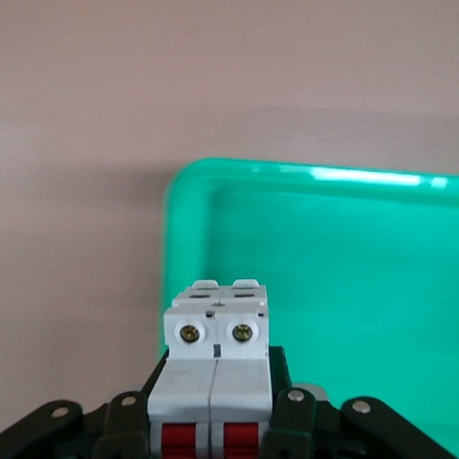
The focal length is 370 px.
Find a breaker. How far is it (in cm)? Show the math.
Location: (218, 367)
Endpoints: (161, 369), (270, 369)
Size in the image = 270 - 161 = 109 px
Actual size ≈ 3.6 cm
Distance from the camera = focal length × actual size / size in the image = 370 × 3.6 / 109 = 12.2 cm
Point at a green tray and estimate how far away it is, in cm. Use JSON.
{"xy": [380, 277], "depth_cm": 30.2}
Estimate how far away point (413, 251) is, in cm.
29.6
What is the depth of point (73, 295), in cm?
32.8
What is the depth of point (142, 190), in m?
0.307
